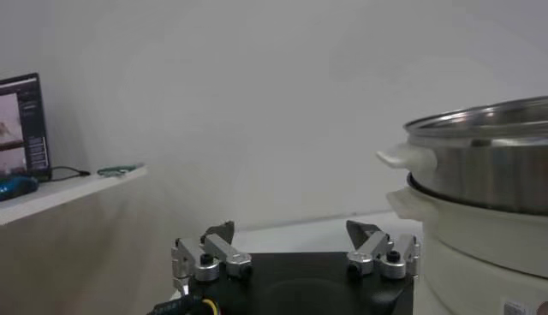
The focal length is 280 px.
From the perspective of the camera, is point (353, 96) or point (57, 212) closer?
point (353, 96)

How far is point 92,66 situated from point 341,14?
622 millimetres

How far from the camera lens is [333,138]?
658 mm

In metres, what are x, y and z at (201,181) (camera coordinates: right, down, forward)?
(-0.184, 0.050, 0.718)

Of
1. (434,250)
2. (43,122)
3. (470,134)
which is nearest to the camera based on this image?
(470,134)

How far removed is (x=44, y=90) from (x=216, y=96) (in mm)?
468

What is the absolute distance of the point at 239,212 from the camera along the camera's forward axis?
71.8cm

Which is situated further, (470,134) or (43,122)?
(43,122)

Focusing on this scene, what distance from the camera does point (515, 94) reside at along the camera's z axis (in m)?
0.593

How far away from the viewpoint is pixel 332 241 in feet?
1.846

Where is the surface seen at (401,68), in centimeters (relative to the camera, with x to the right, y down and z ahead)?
(27.8, -20.6, 61.6)

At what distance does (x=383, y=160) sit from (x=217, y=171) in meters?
0.471

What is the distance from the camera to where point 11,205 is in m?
0.371

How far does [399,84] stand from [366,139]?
0.460 feet

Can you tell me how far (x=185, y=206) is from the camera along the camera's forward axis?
2.413 ft

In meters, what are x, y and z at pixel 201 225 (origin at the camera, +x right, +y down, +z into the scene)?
(-0.189, 0.165, 0.738)

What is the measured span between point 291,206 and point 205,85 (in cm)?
36.1

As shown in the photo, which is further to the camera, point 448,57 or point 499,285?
point 448,57

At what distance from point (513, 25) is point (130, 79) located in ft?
2.827

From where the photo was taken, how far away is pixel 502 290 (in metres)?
0.250

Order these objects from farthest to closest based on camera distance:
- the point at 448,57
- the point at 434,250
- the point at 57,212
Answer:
the point at 57,212
the point at 448,57
the point at 434,250

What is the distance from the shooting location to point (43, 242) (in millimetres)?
813

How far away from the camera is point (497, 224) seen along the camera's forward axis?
24.2 centimetres
